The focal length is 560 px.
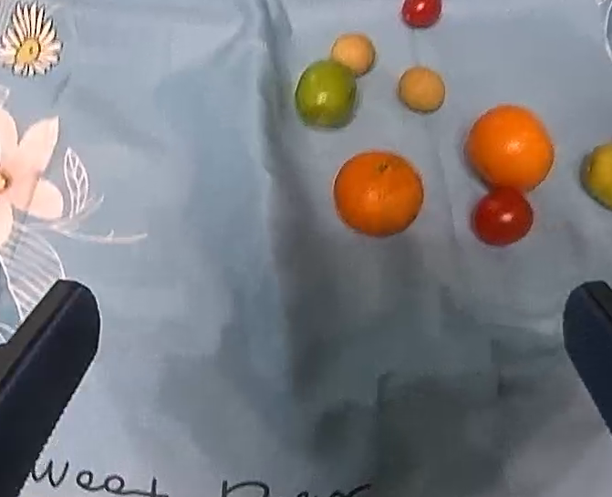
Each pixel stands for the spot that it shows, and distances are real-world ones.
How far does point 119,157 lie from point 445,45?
215 mm

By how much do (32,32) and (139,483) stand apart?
303 mm

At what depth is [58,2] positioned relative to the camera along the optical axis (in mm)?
334

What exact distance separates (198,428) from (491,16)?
0.316 metres

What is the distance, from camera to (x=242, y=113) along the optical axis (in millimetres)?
278

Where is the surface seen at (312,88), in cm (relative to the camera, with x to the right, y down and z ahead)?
(0.3, -8.4, 28.5)

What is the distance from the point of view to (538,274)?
0.256 metres

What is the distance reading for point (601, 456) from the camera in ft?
0.634

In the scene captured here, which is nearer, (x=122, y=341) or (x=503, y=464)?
(x=503, y=464)

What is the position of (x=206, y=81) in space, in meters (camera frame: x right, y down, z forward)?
(-0.058, -0.094, 0.305)

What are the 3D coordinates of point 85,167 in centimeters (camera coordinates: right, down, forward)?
(-12.3, -4.1, 29.1)

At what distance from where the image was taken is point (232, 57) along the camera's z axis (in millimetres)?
300

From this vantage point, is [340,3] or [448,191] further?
[340,3]

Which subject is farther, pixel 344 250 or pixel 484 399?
pixel 344 250

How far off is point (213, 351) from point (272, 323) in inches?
1.46

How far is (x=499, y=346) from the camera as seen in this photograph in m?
0.212

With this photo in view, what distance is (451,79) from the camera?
1.054 feet

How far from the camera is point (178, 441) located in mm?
221

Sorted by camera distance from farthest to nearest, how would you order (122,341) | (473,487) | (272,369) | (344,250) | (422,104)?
(422,104) → (344,250) → (122,341) → (272,369) → (473,487)

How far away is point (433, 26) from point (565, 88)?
9.8cm

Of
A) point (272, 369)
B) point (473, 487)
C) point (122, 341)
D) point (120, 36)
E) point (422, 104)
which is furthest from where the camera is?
point (120, 36)

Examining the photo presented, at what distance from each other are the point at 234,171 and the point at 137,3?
0.540ft

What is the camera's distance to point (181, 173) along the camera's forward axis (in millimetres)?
289
